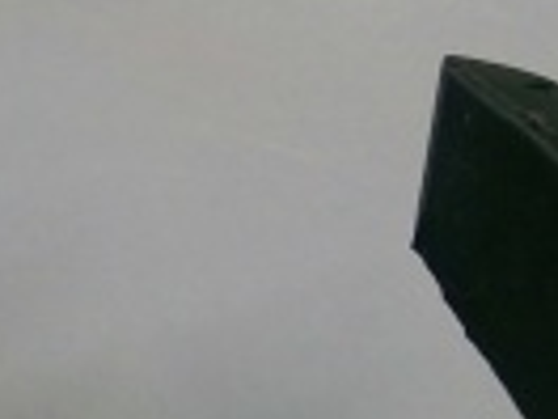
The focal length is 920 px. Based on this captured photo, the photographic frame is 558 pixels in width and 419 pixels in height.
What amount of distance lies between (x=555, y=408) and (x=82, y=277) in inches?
3.87

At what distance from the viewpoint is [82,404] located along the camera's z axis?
151 mm

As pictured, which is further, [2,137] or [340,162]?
[340,162]

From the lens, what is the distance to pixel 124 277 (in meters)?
0.171

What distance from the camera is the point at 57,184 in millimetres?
183

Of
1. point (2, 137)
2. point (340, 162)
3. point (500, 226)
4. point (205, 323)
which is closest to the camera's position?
point (500, 226)

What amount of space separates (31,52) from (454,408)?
0.397 feet

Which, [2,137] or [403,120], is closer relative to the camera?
[2,137]

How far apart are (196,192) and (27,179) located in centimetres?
3.5

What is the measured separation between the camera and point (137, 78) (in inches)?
8.39

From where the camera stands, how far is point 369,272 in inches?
7.41

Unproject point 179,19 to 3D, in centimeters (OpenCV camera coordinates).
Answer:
(-2.6, -4.9, 23.3)

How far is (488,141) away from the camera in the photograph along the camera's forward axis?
0.333 feet

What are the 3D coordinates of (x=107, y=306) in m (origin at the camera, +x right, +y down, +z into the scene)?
(-0.032, 0.018, 0.166)

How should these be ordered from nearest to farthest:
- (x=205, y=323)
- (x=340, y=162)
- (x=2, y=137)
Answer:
(x=205, y=323) < (x=2, y=137) < (x=340, y=162)

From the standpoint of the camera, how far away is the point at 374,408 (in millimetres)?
166

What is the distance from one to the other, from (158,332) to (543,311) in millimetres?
86

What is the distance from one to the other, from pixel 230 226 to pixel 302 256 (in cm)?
1.5

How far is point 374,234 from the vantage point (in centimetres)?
19.6

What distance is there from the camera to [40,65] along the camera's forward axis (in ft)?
0.683

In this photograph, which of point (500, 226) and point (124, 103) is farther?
point (124, 103)

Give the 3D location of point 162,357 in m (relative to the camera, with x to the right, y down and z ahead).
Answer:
(-0.021, 0.026, 0.161)
